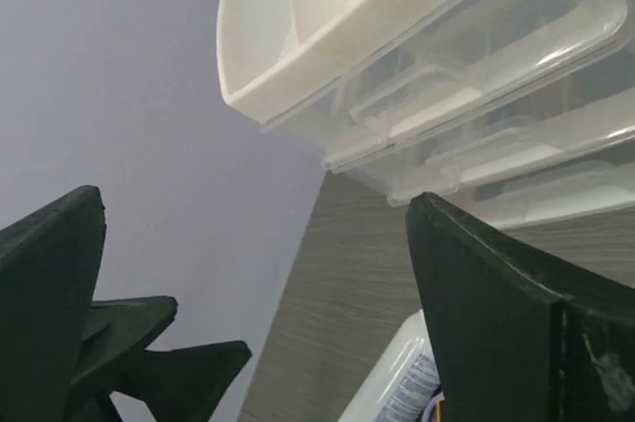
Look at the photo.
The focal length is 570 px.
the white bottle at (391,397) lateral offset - 9.2 centimetres right
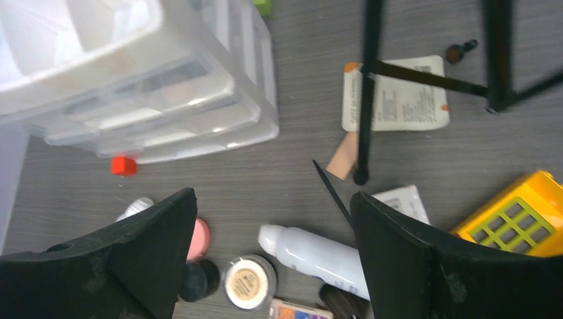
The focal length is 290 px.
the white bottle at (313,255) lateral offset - 4.0 centimetres right
